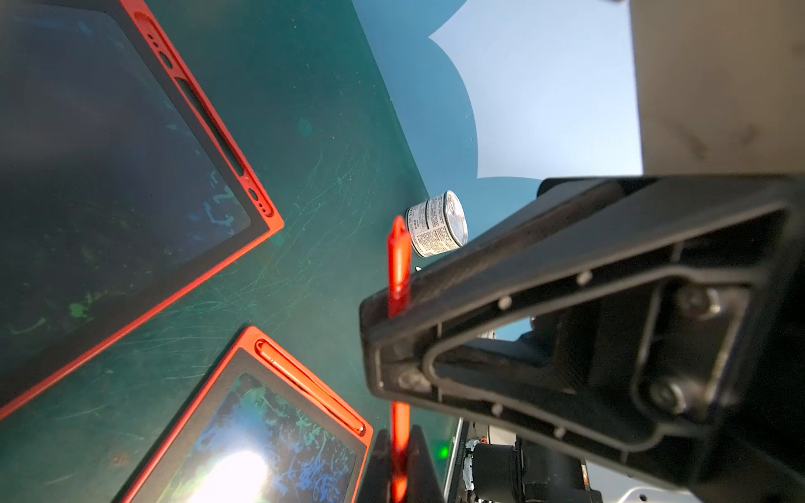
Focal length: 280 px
- the labelled metal can fingertip range: 11.2 inches
